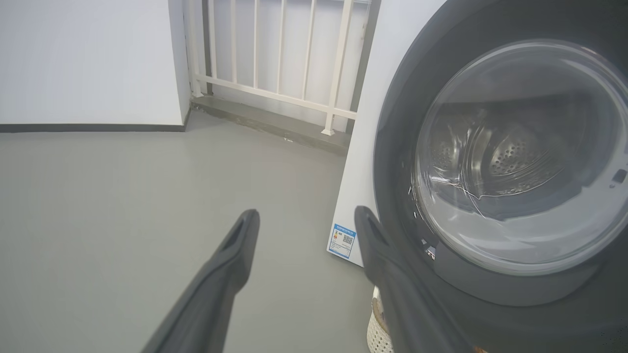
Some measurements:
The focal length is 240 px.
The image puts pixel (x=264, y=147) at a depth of 1410 mm.
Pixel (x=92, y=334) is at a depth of 468 mm.
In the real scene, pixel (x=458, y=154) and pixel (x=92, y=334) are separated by 848 mm, point to point.
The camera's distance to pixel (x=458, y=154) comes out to 502 mm.
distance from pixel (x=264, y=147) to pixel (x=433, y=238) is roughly 1075 mm
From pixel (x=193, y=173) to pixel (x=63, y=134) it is 880 mm.
